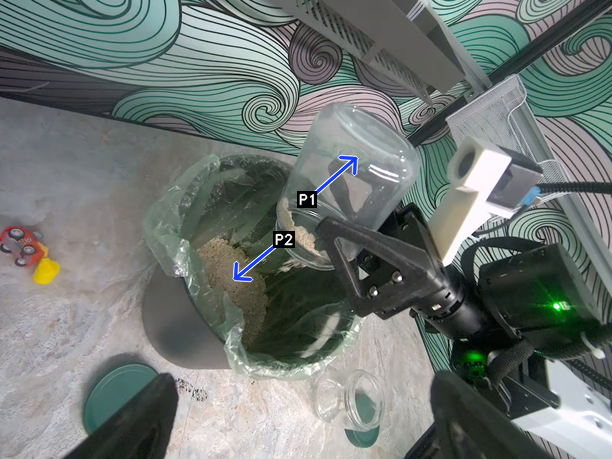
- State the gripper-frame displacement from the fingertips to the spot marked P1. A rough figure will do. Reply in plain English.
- The hand-frame displacement from the fingertips to the spot marked P1 is 3 centimeters right, 5 centimeters up and 10 centimeters forward.
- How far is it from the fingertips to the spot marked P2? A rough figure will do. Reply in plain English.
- Measured at the fingertips, my distance to the spot marked P2 is 33 centimeters.
